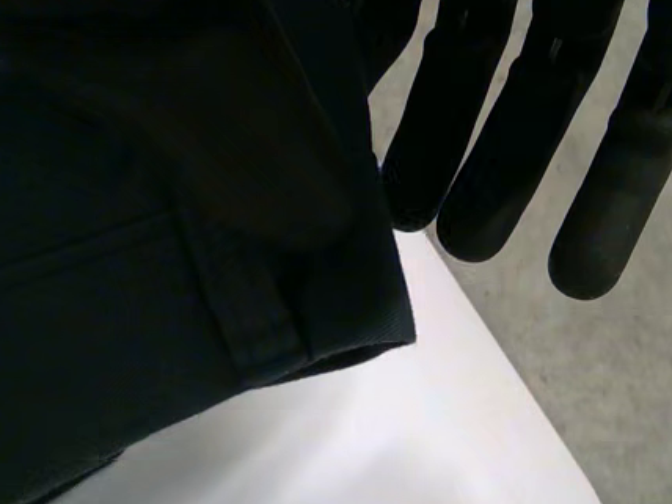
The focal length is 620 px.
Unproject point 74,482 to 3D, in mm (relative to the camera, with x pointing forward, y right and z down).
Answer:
(200, -82, 73)

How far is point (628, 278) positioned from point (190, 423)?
0.434 m

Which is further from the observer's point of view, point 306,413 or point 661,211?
point 661,211

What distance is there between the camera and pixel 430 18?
572 mm

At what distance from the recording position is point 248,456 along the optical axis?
10.34 inches

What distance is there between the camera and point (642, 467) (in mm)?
560

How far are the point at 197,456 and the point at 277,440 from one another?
0.154ft

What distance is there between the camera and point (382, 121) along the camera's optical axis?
60.8 centimetres

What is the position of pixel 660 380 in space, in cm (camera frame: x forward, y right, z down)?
(54.0, 29.9, 11.9)

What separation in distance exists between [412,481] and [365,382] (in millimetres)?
62

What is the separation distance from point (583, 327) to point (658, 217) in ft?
0.397

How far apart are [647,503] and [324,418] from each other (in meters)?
0.428

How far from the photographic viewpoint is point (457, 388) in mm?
463

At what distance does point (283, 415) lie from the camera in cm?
29.3

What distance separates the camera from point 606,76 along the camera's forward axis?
1.693 ft

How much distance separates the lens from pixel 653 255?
20.64 inches

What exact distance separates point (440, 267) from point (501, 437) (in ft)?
0.577

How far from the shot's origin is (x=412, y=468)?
1.152 ft

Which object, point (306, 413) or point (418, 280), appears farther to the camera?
point (418, 280)

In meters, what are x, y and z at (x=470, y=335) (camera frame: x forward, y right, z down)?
(0.547, 0.121, 0.075)
